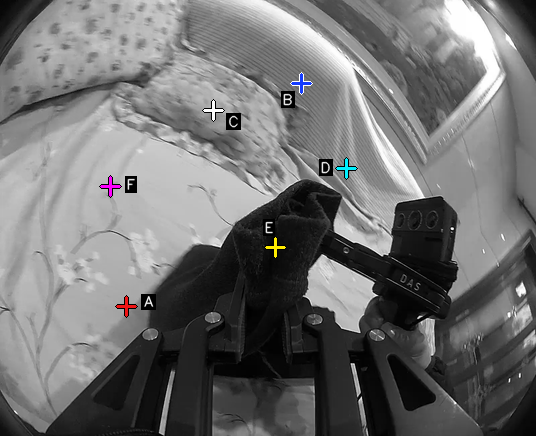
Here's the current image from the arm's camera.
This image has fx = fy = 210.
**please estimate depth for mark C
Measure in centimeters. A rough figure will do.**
About 40 centimetres.

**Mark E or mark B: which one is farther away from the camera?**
Mark B.

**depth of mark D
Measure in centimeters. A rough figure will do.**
About 67 centimetres.

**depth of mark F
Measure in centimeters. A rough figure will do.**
About 24 centimetres.

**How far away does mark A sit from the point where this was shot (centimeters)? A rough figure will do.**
About 18 centimetres.

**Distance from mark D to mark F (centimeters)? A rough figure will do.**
About 69 centimetres.

